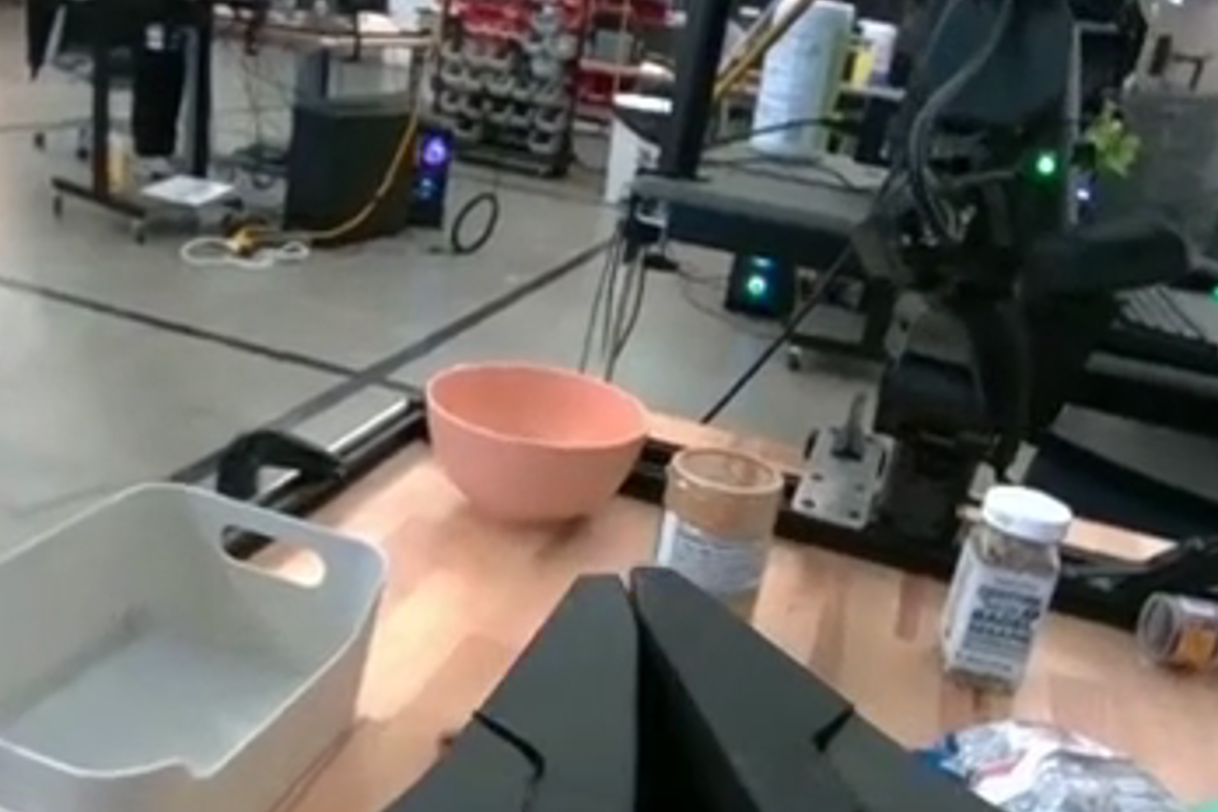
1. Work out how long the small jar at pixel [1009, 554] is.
114 millimetres.
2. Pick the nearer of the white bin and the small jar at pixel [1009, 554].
The white bin.
